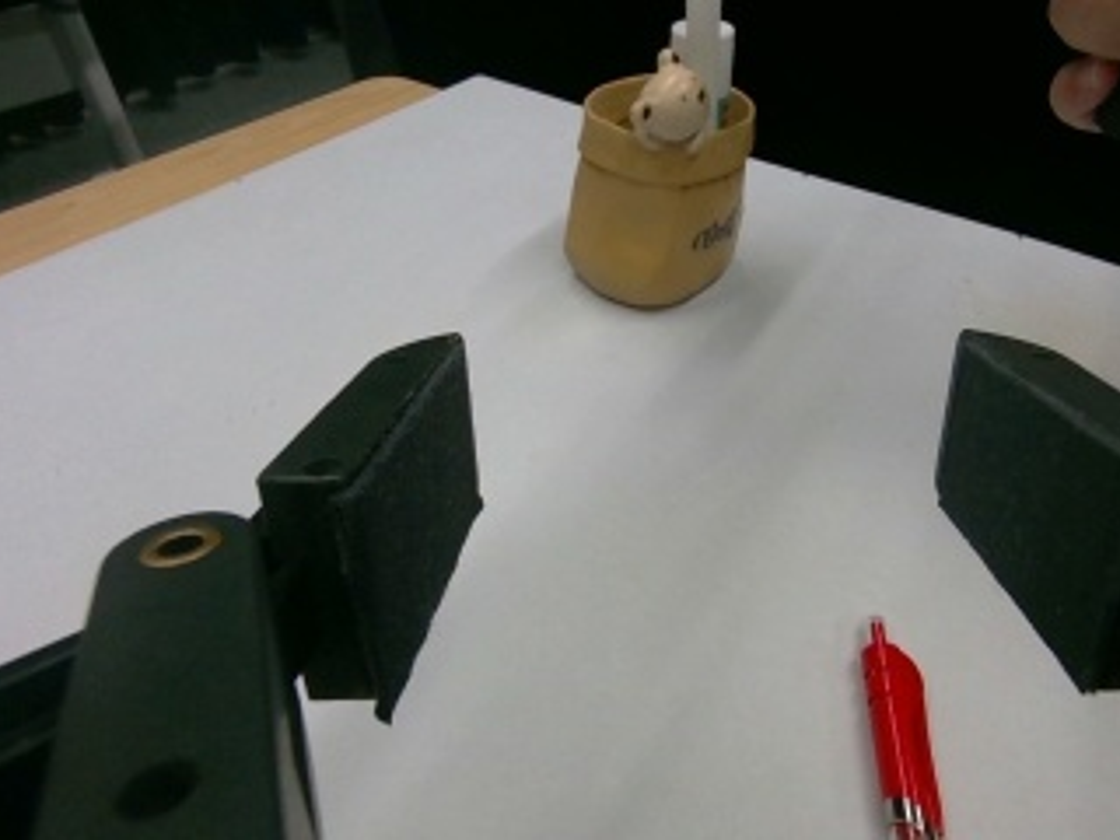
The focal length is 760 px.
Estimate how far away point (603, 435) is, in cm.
28.4
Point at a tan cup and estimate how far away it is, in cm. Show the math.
Position in the image: (656, 201)
Opposite edges: (576, 183), (739, 206)
Span in pixels = sqrt((739 - 576)^2 + (206 - 183)^2) = 165 px
Real span ≈ 7.1 cm
Depth = focal length * real span / span in pixels = 760 * 7.1 / 165 = 32.7 cm
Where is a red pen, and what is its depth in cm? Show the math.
Position in the image: (890, 673)
Opposite edges: (871, 733), (927, 725)
Span in pixels = sqrt((927 - 871)^2 + (733 - 725)^2) = 57 px
Real span ≈ 1.5 cm
Depth = focal length * real span / span in pixels = 760 * 1.5 / 57 = 20.0 cm
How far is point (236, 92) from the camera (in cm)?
211.8
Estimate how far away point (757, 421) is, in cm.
29.4
